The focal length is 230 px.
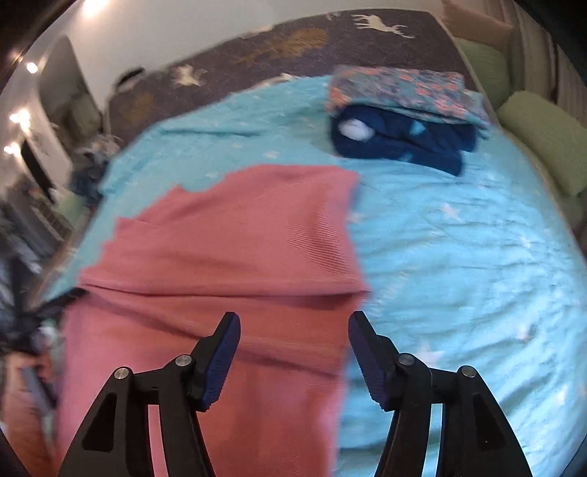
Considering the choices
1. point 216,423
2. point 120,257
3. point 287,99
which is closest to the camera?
point 216,423

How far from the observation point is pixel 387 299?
0.143 meters

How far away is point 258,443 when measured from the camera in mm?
96

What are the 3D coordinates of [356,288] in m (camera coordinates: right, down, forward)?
(0.040, 0.020, 0.143)

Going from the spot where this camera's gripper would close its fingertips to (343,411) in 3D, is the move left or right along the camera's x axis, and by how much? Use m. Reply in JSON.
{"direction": "right", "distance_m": 0.026}

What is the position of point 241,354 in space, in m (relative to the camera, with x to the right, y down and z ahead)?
(-0.035, 0.063, 0.135)

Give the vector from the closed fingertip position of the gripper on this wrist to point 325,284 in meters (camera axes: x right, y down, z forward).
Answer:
(0.019, -0.019, 0.020)

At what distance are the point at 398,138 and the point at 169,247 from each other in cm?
29.9

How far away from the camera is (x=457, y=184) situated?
218 millimetres

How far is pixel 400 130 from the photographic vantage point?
0.217 meters

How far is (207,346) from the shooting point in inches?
3.26

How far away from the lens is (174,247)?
22.1 centimetres

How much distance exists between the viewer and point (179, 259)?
206mm

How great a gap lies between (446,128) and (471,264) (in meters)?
0.167

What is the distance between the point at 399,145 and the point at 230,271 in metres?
0.242

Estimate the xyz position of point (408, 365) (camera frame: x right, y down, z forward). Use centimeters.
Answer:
(4.1, 3.9, 6.7)

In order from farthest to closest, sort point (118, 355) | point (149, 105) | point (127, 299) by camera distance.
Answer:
point (149, 105) > point (127, 299) > point (118, 355)

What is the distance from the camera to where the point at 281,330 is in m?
0.138

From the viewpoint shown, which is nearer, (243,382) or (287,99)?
(243,382)

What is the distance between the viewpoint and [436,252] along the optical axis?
0.158 meters

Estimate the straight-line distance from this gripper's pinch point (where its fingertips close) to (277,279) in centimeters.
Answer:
4.3

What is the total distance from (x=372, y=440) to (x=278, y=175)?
0.260m

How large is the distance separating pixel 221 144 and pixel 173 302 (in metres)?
0.591

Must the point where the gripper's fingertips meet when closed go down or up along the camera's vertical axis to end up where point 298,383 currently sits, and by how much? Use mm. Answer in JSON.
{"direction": "down", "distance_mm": 35}

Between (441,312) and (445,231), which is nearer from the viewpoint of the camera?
(441,312)

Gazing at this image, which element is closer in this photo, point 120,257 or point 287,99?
point 120,257

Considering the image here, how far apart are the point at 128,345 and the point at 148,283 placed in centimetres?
6.7
